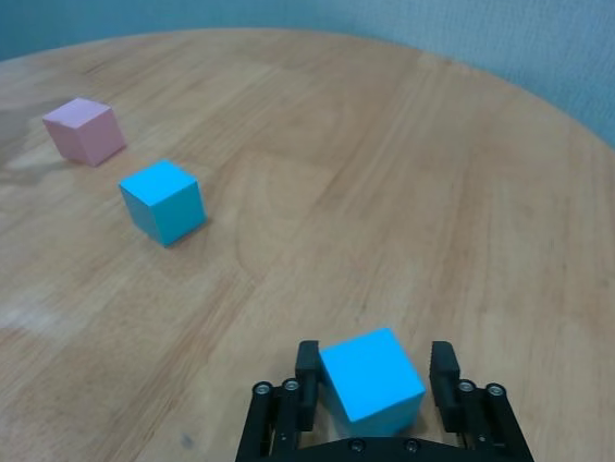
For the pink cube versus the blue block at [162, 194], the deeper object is the pink cube.
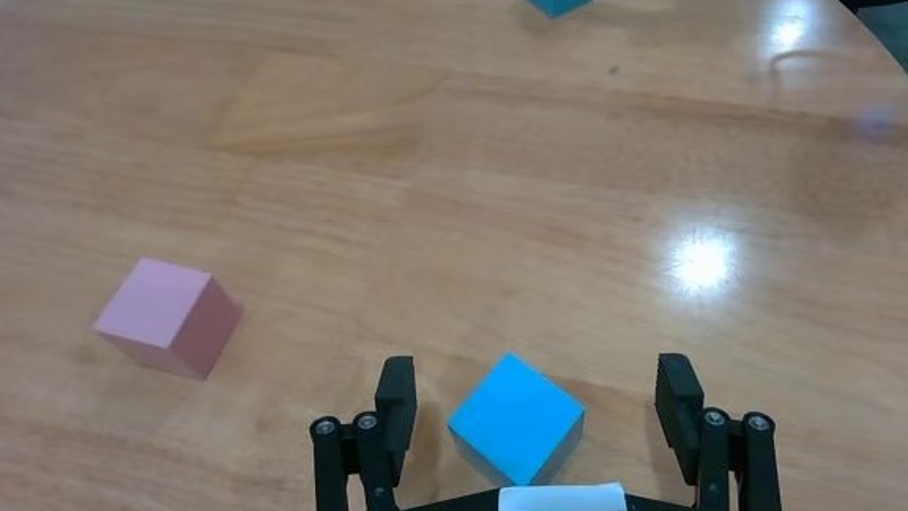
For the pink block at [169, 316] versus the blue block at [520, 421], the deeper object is the pink block.
